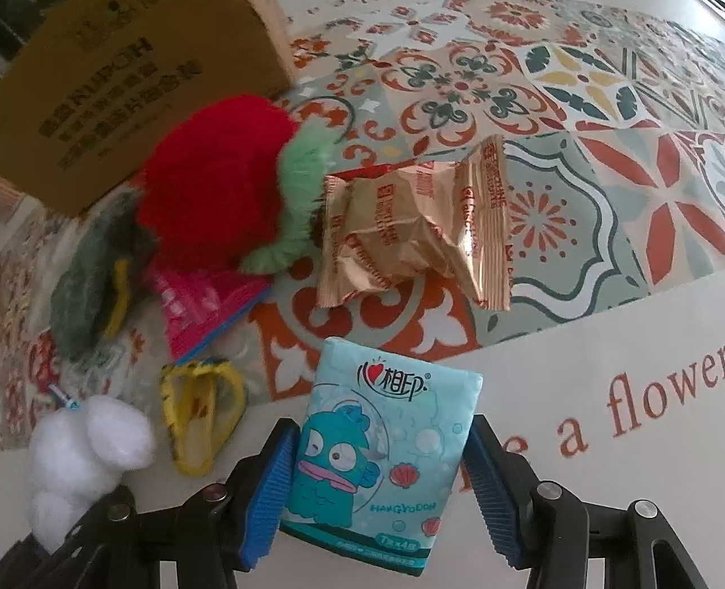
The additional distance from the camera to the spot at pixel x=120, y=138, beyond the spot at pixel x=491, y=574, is 81 mm.
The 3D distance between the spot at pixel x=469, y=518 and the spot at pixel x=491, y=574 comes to 31 mm.
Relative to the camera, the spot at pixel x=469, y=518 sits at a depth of 116 mm.
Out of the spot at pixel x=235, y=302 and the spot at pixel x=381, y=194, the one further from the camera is the spot at pixel x=235, y=302.
